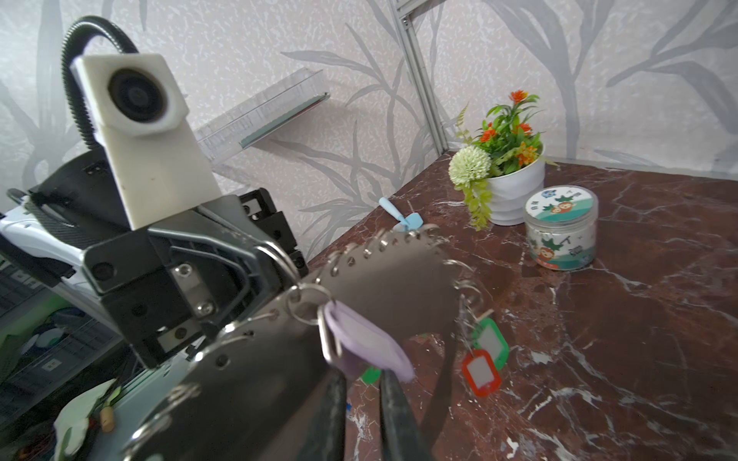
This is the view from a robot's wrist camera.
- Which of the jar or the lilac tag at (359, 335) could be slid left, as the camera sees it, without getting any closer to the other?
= the lilac tag
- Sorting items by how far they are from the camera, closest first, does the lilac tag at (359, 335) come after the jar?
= no
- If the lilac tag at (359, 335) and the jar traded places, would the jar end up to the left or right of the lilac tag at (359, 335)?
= left
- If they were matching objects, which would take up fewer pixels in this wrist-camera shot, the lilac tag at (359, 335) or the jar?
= the jar
